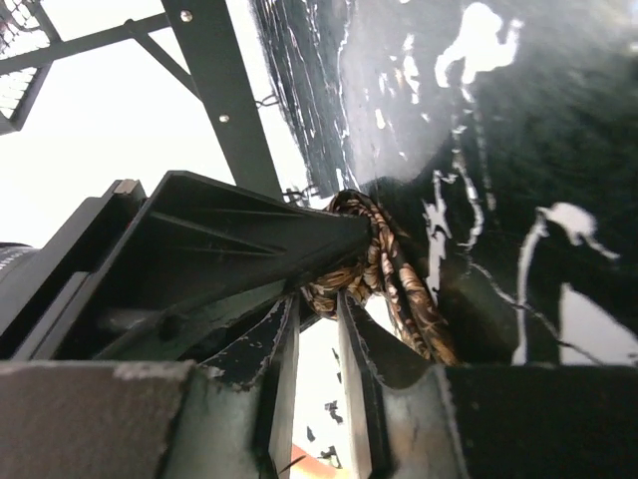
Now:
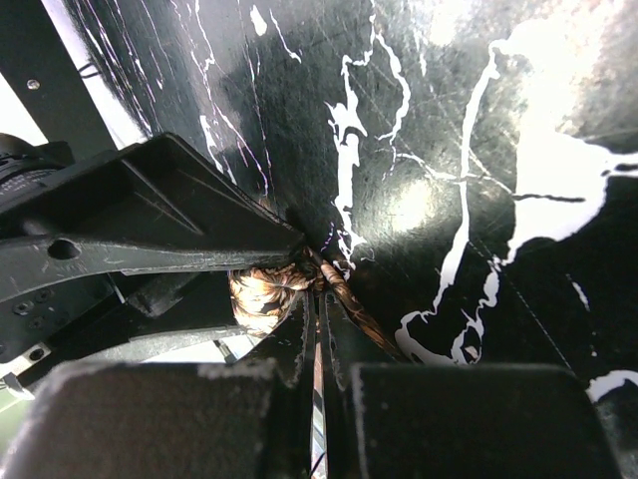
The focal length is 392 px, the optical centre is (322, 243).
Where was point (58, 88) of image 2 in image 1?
[242, 120]
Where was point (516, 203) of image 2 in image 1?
[558, 350]
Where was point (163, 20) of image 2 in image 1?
[318, 91]
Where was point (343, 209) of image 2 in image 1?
[430, 289]
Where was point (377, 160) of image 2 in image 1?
[455, 262]
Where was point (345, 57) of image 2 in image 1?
[434, 173]
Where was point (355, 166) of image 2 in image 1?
[440, 259]
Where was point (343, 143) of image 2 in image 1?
[432, 237]
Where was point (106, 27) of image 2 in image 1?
[282, 79]
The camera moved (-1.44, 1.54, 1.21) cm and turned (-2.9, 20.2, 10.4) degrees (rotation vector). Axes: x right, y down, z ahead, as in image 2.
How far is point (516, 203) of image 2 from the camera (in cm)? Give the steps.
Same point in image 1: (558, 350)
Lens distortion: small
Corrected for the turn = (558, 350) rotated by (2.9, -20.2, -10.4) degrees = (407, 290)
Parallax in x = 407 - 516 = -109 px
Pixels from centre = 407 - 322 = 85 px
Depth = (focal length * move right - pixels from centre * move ahead) / parallax = (392 * (-1.44) - 85 * 1.21) / (-109) = (-564.48 - 102.85) / (-109) = -667.33 / (-109) = 6.1 cm
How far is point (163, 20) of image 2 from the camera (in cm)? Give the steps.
Same point in image 1: (318, 91)
Lens distortion: small
Corrected for the turn = (318, 91) rotated by (2.9, -20.2, -10.4) degrees = (139, 71)
Parallax in y = 71 - 20 = 51 px
Pixels from centre = 71 - 243 = -172 px
Depth = (focal length * move down - pixels from centre * move ahead) / parallax = (392 * 1.54 - (-172) * 1.21) / 51 = (603.68 - (-208.12)) / 51 = 811.8 / 51 = 15.9 cm
